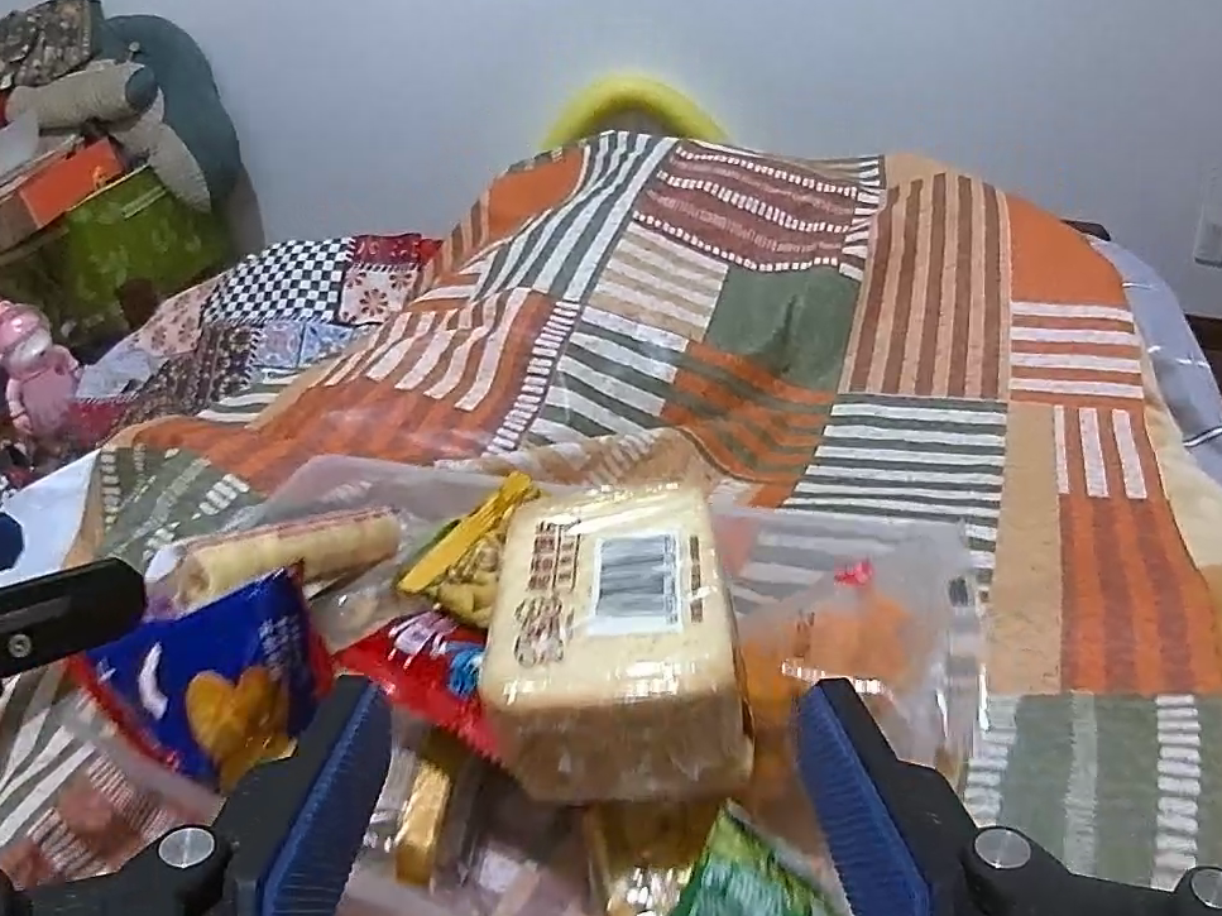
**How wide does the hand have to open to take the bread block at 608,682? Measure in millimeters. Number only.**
55

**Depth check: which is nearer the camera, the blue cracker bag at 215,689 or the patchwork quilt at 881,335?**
blue cracker bag

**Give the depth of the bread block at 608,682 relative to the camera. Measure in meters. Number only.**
0.159

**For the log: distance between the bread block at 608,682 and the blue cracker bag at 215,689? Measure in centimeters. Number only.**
11.3

